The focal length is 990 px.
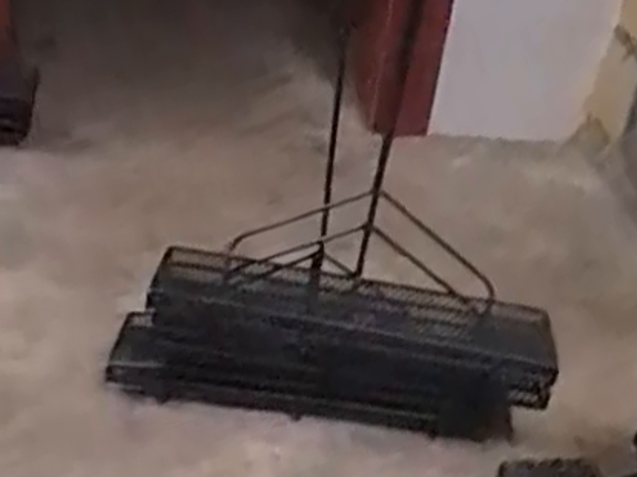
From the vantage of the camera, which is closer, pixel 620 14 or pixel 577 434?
pixel 577 434

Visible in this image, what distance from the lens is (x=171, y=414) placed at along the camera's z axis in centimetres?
157.7

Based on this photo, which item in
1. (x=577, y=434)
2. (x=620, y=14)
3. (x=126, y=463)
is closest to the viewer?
(x=126, y=463)

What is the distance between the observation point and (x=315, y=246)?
1.578 m

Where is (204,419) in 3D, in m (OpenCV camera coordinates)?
(-0.181, 0.288, 1.576)

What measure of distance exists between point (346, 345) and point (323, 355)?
0.040m

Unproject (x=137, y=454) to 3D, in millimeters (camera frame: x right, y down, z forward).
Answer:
(-272, 325, 1487)

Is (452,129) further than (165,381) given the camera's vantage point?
Yes

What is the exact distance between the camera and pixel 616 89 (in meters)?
2.445

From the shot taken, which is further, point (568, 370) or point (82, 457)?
point (568, 370)

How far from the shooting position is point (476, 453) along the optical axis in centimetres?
156.5

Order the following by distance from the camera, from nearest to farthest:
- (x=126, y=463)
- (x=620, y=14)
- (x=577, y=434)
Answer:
(x=126, y=463) < (x=577, y=434) < (x=620, y=14)

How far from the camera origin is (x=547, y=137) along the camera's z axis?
2547 mm

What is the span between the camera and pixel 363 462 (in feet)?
5.058

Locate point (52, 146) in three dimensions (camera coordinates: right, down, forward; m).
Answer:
(-0.645, -0.224, 2.396)

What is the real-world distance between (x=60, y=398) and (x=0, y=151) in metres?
0.939

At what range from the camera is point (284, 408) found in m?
1.600

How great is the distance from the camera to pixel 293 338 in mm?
1563

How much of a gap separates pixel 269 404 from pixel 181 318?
0.644ft

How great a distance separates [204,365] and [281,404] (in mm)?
138

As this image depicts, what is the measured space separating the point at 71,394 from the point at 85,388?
24 mm

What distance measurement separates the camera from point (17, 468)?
1.547m

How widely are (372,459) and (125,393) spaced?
41.1cm
